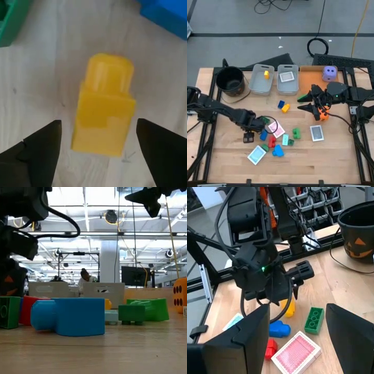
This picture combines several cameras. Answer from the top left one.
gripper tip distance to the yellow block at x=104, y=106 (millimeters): 25
